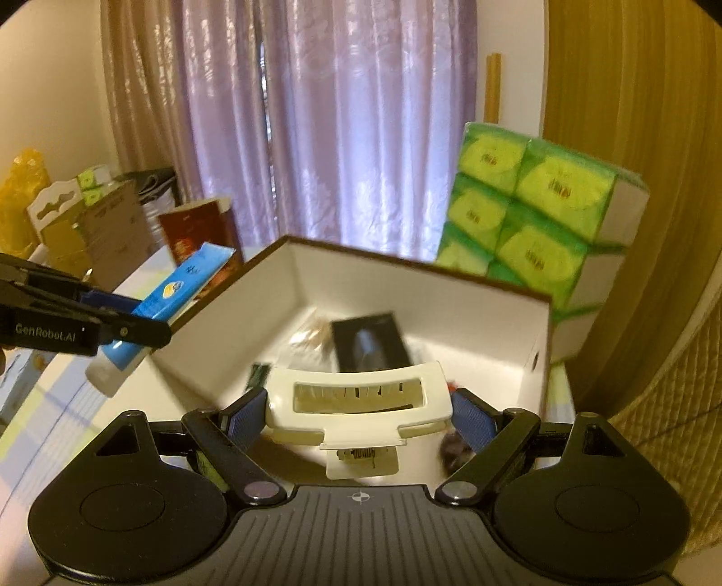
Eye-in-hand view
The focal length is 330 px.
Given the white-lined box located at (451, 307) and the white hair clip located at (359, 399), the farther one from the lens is the white-lined box.
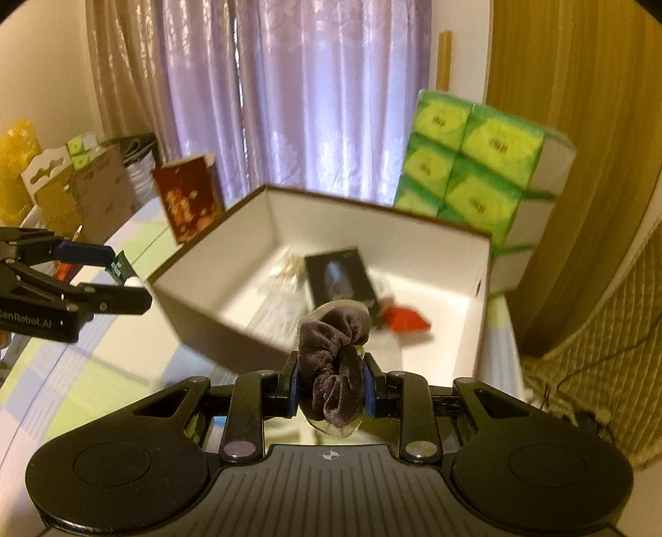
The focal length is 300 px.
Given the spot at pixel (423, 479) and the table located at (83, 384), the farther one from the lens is the table located at (83, 384).
